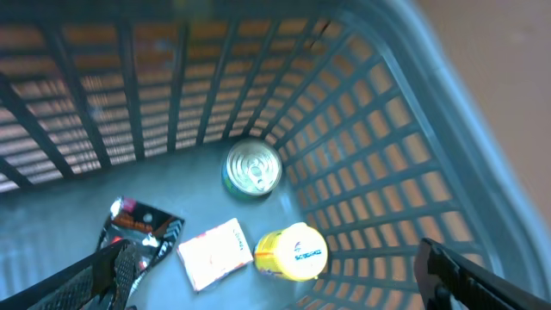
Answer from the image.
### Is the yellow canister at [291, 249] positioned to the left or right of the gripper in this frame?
For the yellow canister at [291, 249], it's right.

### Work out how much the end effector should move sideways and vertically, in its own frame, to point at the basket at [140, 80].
Aligning the claw with the basket at [140, 80] in the gripper's own frame takes 10.3cm left and 3.0cm up.

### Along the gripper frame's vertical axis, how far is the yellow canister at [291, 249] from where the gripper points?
The up/down offset of the yellow canister at [291, 249] from the tool axis, in gripper coordinates, is 14.2cm down.

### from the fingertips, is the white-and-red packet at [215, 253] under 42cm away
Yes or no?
yes

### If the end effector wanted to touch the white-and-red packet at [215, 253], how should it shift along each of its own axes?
The gripper should go 6.9cm left, 17.1cm down and 16.8cm forward.

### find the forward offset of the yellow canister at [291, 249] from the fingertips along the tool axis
The yellow canister at [291, 249] is 14.7cm ahead.

